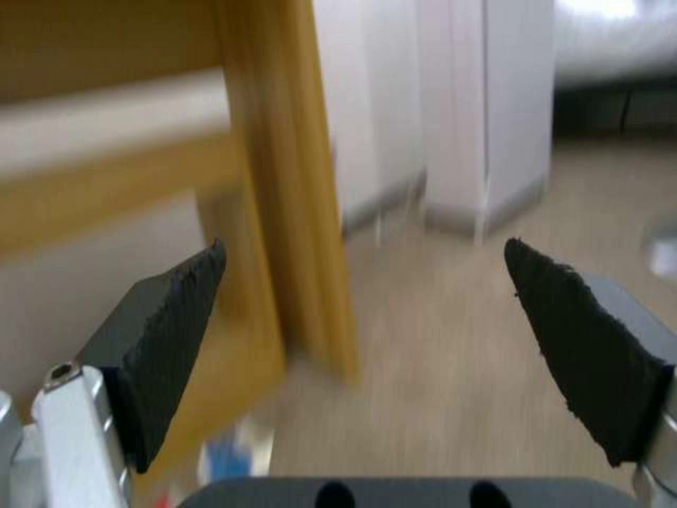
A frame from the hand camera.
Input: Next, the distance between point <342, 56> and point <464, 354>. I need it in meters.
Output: About 1.10 m.
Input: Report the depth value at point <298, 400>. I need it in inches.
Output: About 33 in.
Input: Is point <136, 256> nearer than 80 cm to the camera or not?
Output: No.
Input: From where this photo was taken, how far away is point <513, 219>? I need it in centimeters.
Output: About 150 cm.
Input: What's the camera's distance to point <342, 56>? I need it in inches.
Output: About 59 in.
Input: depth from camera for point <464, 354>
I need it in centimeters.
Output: About 85 cm.
